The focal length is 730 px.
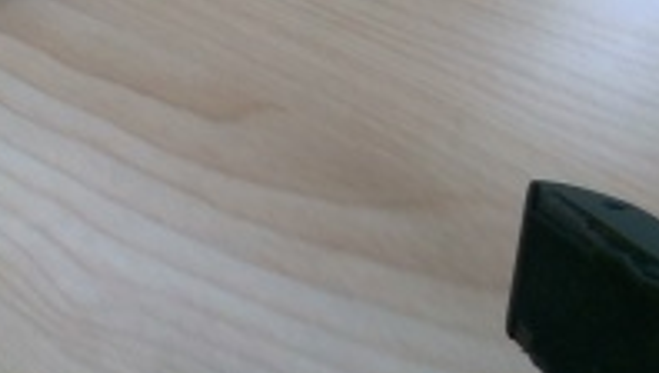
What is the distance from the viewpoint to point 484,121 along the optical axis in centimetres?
20.3

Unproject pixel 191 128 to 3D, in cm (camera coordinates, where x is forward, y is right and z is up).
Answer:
(19.0, -3.7, 1.6)

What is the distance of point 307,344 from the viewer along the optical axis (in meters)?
0.161

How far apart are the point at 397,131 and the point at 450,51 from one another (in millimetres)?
34

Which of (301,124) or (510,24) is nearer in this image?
(301,124)

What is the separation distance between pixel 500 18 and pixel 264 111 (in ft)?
0.258

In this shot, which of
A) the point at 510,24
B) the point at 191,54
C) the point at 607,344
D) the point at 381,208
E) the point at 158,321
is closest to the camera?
the point at 607,344

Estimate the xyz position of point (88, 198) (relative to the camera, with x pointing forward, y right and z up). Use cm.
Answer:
(17.3, -6.0, -0.3)

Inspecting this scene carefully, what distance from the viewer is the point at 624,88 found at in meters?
0.216

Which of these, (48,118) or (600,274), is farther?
(48,118)

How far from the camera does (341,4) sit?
222 millimetres

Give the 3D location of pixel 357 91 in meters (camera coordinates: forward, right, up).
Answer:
(0.204, 0.007, 0.026)

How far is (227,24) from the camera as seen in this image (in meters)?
0.212

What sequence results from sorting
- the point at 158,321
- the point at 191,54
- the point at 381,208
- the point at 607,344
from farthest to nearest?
the point at 191,54 → the point at 381,208 → the point at 158,321 → the point at 607,344

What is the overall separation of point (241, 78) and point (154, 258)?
0.199 feet

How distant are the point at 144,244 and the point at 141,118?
0.039 meters

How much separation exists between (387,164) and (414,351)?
4.9 cm

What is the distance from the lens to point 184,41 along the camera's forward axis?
0.206 m

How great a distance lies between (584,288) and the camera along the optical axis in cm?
8.6

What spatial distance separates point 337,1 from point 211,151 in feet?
0.222

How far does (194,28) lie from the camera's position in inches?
8.25

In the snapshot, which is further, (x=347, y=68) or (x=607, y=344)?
(x=347, y=68)

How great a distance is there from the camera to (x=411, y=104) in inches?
8.00
